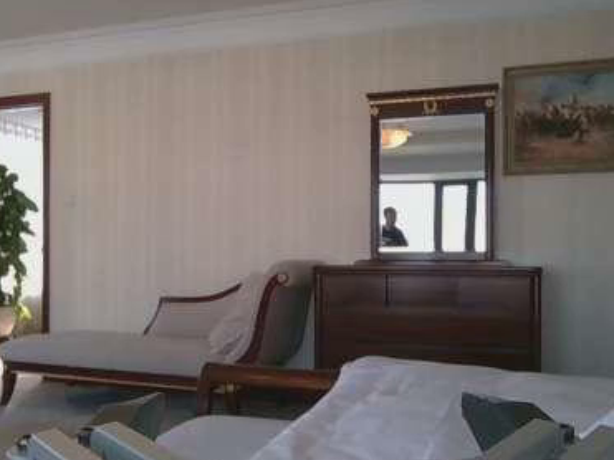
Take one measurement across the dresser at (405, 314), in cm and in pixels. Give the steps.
Physical size ≈ 112.5 cm
Opposite edges: (314, 314), (539, 316)
Size in the image = √((539 − 314)² + (316 − 314)²) = 225 px
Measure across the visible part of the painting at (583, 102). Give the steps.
Physical size ≈ 58.9 cm
Opposite edges: (582, 61), (586, 170)
Size in the image = √((586 − 582)² + (170 − 61)²) = 109 px
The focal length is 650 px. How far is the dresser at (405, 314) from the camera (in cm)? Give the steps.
Depth = focal length × physical size / size in the image = 650 × 112.5 / 225 = 325.0 cm
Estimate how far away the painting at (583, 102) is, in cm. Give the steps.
Depth = focal length × physical size / size in the image = 650 × 58.9 / 109 = 351.2 cm
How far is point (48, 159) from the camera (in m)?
4.63
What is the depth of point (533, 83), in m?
3.57
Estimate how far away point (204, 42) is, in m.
4.23
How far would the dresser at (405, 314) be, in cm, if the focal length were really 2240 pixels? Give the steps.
Depth = focal length × physical size / size in the image = 2240 × 112.5 / 225 = 1120.0 cm
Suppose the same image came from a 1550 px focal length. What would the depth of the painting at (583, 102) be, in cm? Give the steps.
Depth = focal length × physical size / size in the image = 1550 × 58.9 / 109 = 837.6 cm
